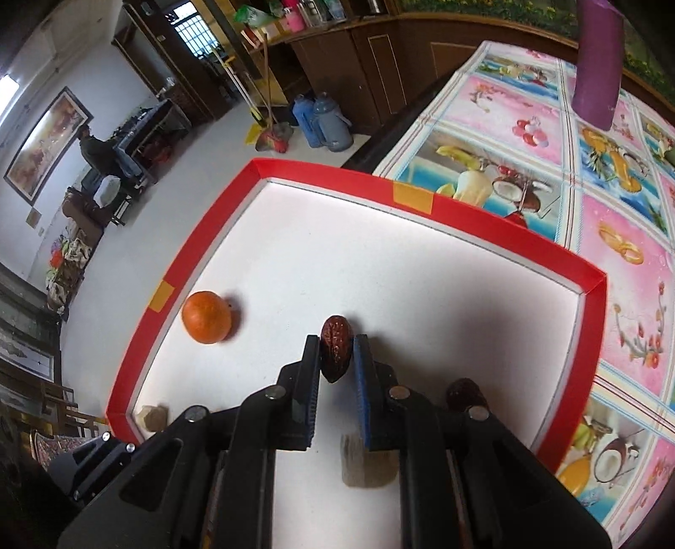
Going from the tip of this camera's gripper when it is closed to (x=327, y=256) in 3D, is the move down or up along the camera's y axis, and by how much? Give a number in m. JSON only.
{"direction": "up", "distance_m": 0.050}

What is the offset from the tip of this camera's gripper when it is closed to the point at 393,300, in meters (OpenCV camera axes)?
(0.031, -0.025, 0.007)

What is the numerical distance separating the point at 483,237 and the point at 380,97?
1372 millimetres

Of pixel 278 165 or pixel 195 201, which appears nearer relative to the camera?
pixel 278 165

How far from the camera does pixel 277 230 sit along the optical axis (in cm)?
18.1

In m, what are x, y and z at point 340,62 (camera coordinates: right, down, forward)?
(0.032, -1.098, 0.983)

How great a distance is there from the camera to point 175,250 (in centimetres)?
161.7

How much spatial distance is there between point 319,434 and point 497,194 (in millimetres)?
191

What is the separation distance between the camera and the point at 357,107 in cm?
124.2

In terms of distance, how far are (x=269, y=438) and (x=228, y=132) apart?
9.668 ft

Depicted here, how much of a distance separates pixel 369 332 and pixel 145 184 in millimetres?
3790

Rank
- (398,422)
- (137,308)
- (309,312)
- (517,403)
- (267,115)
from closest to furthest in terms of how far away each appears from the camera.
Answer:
(398,422), (517,403), (309,312), (137,308), (267,115)

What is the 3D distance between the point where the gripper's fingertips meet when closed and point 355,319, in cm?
1.9

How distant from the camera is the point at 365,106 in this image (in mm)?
1202

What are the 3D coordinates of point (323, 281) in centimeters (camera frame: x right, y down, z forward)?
(-0.6, 0.2, 15.3)

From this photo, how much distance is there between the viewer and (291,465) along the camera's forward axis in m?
0.112

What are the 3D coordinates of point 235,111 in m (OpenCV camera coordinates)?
(-1.235, -2.090, 2.592)

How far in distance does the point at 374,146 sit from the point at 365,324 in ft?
0.531

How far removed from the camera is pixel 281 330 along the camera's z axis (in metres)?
0.147

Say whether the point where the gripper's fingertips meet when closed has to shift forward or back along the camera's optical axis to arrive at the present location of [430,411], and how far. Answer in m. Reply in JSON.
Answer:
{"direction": "back", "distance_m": 0.065}

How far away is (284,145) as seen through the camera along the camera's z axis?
1626 mm

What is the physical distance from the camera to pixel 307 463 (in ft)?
0.363

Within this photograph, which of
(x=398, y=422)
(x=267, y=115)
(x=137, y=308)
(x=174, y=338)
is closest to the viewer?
(x=398, y=422)

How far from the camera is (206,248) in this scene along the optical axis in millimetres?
186

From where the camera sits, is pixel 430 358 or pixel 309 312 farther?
pixel 309 312

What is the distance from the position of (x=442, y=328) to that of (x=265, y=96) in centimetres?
211.8
